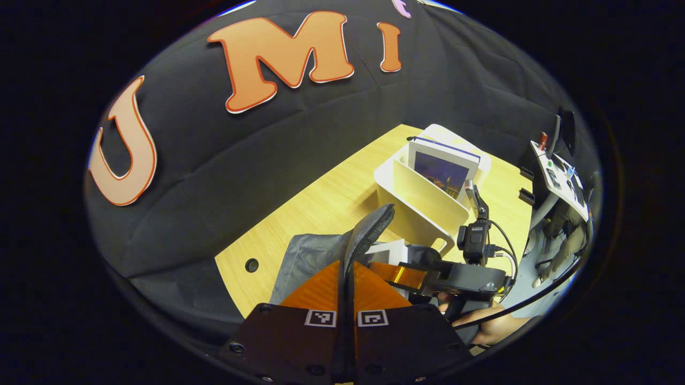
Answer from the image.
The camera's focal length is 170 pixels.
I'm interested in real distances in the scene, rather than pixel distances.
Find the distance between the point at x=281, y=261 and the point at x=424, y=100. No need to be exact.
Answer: ~45 inches
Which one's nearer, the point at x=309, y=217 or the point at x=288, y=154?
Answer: the point at x=288, y=154
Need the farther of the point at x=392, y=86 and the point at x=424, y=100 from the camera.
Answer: the point at x=424, y=100
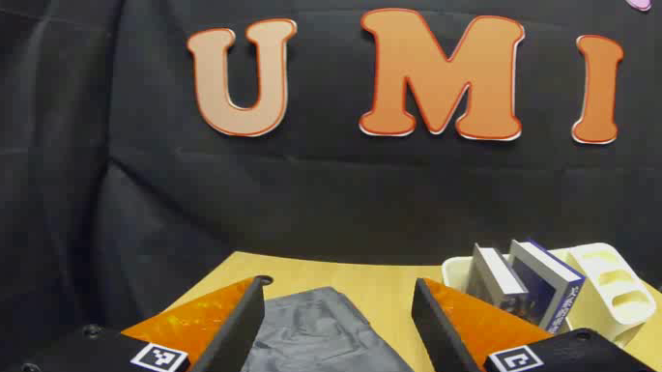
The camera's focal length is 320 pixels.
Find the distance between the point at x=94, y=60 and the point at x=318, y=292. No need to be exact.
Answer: ~38 inches
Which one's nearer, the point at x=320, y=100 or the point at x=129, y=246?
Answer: the point at x=320, y=100
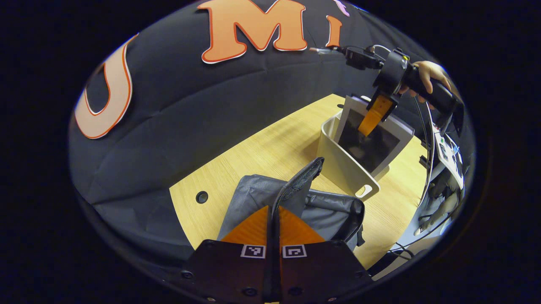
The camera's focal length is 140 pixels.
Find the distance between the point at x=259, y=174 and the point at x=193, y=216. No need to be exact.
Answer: ~12 inches
